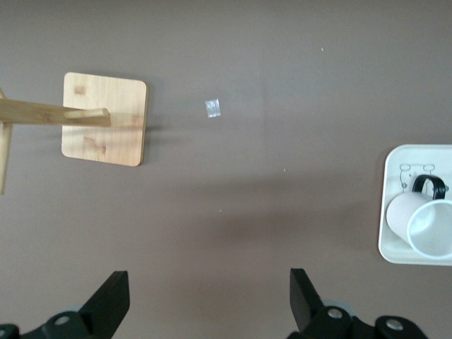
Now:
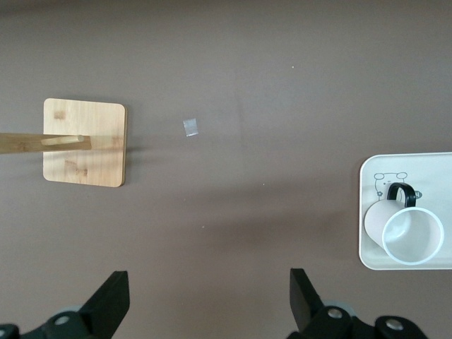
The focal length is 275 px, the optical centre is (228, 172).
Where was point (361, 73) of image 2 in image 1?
[394, 58]
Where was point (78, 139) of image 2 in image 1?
[102, 113]
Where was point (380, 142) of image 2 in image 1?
[409, 132]
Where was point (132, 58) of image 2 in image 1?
[155, 34]
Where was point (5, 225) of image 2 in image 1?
[22, 199]
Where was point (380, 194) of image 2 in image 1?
[404, 186]
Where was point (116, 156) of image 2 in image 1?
[135, 134]
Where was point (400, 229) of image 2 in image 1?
[423, 223]
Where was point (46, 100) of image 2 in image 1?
[66, 74]
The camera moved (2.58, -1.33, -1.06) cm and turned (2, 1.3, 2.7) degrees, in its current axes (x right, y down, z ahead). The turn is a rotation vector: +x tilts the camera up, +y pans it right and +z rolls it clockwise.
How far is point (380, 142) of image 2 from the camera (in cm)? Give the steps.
In image 1: (409, 132)
Lens distortion: small
With the camera's turn undone = (409, 132) rotated by (-2, -1.3, -2.7) degrees = (398, 134)
Parallax in x = 398 - 380 = 18 px
Pixels from centre = 398 - 228 = 170 px
Depth = (focal length * move right - pixels from centre * move ahead) / parallax = (275 * 2.58 - 170 * (-1.06)) / 18 = (709.5 - (-180.2)) / 18 = 889.7 / 18 = 49.4 cm
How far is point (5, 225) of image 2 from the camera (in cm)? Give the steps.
In image 1: (22, 199)
Lens distortion: small
With the camera's turn undone = (22, 199) rotated by (-2, -1.3, -2.7) degrees = (13, 219)
Parallax in x = 13 - 5 = 8 px, too small to triangulate
Depth ~ 56.4 cm
